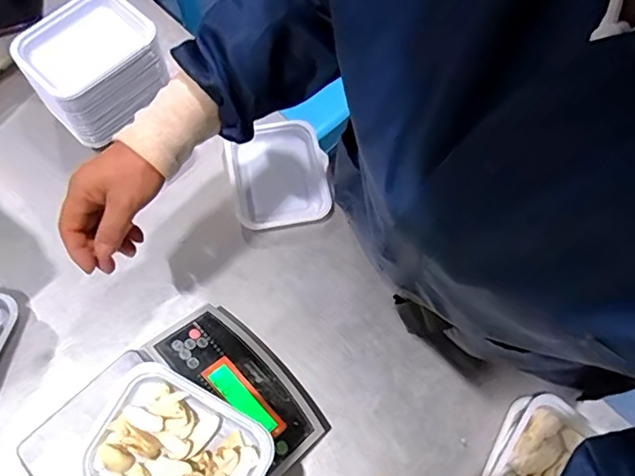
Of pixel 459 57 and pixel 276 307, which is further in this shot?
pixel 276 307

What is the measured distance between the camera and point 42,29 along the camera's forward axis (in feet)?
2.052

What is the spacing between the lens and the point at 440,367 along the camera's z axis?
595 millimetres

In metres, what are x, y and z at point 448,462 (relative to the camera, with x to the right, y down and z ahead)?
(0.139, 0.241, 0.555)

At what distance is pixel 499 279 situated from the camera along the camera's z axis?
24.7 centimetres

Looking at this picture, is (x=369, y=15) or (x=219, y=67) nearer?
(x=369, y=15)

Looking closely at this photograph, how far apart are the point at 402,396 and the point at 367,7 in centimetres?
43.6

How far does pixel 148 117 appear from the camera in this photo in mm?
409

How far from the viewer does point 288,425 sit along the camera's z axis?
0.518 m

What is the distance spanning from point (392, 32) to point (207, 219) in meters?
0.442

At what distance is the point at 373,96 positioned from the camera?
28.0cm

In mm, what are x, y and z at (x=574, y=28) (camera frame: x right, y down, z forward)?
(88, -72, 192)

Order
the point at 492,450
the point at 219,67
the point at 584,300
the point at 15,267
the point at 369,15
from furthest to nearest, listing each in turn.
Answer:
the point at 15,267
the point at 492,450
the point at 219,67
the point at 369,15
the point at 584,300

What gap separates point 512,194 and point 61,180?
0.628 meters

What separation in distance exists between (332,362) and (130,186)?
0.999 feet

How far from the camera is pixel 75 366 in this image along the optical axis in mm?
570

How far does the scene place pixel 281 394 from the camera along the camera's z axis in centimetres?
53.8

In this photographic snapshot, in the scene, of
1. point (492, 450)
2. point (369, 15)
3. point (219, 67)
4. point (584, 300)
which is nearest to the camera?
point (584, 300)

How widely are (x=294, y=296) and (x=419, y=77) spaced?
0.405 m

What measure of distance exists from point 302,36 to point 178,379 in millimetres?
306

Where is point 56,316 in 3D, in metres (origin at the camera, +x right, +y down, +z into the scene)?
(-0.310, 0.093, 0.592)

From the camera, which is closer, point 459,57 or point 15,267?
point 459,57

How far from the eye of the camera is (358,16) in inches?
10.59
